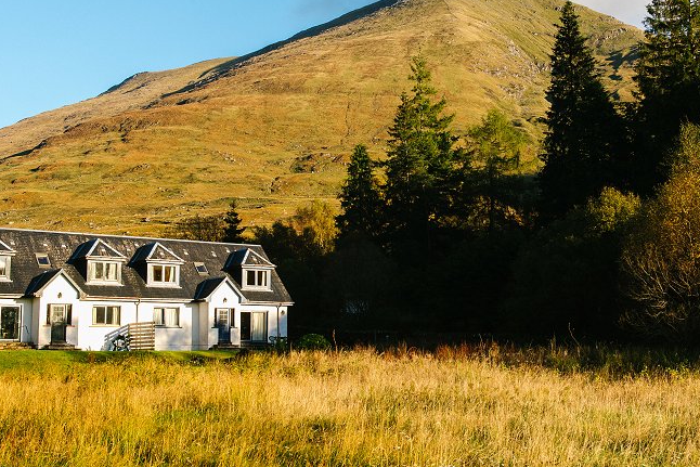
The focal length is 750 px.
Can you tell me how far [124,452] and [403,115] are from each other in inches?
2776

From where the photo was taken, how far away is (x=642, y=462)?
27.3 feet

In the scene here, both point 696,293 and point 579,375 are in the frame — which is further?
point 696,293

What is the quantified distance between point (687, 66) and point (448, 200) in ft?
86.4

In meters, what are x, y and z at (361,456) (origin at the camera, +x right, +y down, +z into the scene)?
(0.14, 2.63, 8.96)

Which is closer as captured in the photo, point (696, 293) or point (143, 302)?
point (696, 293)

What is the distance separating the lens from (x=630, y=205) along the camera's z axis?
41.2 m

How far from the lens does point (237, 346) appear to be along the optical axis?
49.9m

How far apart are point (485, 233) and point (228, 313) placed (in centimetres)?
2053

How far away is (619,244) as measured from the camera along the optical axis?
1544 inches

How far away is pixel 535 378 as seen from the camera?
17661 mm

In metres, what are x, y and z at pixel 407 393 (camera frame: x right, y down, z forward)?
(1.11, 3.06, 14.45)

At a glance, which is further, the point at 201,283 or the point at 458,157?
the point at 458,157

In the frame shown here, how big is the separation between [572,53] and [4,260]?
4435 cm

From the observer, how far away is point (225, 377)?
1646 cm

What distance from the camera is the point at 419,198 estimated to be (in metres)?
70.9

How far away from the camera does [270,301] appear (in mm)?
52843

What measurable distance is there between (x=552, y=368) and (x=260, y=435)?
41.0ft

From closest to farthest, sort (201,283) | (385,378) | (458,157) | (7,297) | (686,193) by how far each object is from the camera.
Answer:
(385,378) < (686,193) < (7,297) < (201,283) < (458,157)

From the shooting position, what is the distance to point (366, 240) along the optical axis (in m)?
68.7

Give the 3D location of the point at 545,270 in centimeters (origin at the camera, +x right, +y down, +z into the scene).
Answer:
(1119, 210, 4277)

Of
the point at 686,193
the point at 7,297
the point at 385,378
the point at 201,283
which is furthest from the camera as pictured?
the point at 201,283

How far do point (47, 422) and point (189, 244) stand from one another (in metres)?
42.7
